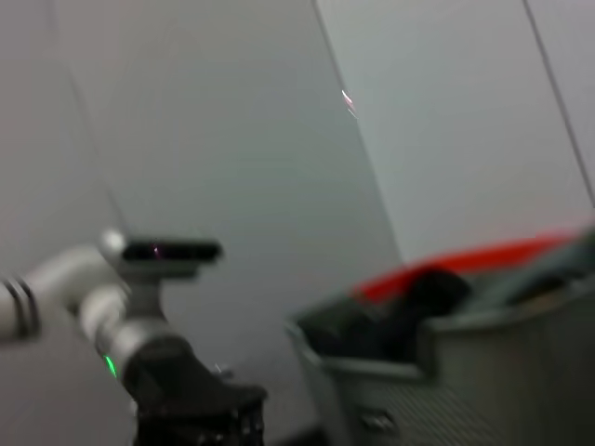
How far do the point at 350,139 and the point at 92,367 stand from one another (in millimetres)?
509

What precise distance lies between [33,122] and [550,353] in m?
0.651

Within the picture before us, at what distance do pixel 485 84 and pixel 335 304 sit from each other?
31.6cm

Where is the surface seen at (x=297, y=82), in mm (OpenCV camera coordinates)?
(-11, -224, 888)

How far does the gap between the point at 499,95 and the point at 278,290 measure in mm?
407

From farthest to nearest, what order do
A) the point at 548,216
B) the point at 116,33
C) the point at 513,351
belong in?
the point at 116,33
the point at 548,216
the point at 513,351

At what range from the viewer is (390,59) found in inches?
31.75

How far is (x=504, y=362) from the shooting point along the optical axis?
35.8 centimetres

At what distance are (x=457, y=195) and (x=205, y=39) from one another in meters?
0.426

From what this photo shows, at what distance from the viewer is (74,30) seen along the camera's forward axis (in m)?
0.753

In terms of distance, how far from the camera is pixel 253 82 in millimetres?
855

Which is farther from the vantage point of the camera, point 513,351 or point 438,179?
point 438,179

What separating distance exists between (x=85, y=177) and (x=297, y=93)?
343mm

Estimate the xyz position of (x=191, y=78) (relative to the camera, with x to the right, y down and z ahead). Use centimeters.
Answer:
(-16.3, -21.1, 81.4)

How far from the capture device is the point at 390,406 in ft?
1.528

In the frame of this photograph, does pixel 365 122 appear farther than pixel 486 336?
Yes

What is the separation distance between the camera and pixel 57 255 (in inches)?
28.06

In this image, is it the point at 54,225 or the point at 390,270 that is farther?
the point at 390,270

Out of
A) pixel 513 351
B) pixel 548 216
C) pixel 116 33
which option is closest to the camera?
pixel 513 351

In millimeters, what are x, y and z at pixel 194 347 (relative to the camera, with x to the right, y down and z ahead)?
(-149, 169, 773)

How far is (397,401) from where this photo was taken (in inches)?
17.95

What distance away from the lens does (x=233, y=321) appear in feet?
2.637

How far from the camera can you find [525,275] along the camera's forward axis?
1.400 feet
